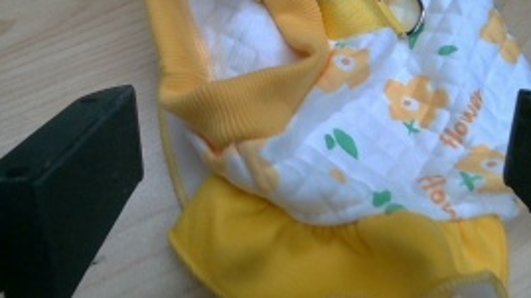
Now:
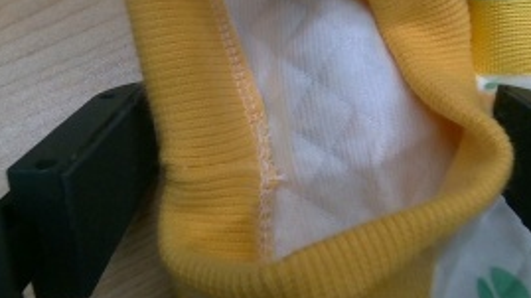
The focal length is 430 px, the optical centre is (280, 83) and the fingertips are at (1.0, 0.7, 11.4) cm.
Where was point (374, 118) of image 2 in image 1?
[267, 57]
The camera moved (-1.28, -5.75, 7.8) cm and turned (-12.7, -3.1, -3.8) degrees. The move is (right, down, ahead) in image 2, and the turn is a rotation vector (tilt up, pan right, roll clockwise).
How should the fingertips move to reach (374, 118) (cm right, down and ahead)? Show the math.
Match in image 1: (267, 57)
Lens distortion: small
With the camera's turn undone = (267, 57) rotated by (12.7, 3.1, 3.8) degrees = (295, -42)
Disparity in y = -42 - 118 = -160 px
Pixels from centre = -42 - 83 = -125 px
Depth = (focal length * move down - pixels from centre * move ahead) / disparity = (430 * (-5.75) - (-125) * 7.8) / (-160) = (-2472.5 - (-975)) / (-160) = -1497.5 / (-160) = 9.4 cm
Right of the camera = (x - centre x) * depth / focal length = (374 - 280) * 9.4 / 430 = 2.1 cm
Down from the camera = (y - centre y) * depth / focal length = (118 - 83) * 9.4 / 430 = 0.8 cm
From the fingertips = (right, down, depth) - fingertips = (2.1, 0.8, 9.4) - (1.0, 0.7, 11.4) = (1.1, 0.1, -2.0) cm
Would the fingertips close on that exact spot? yes
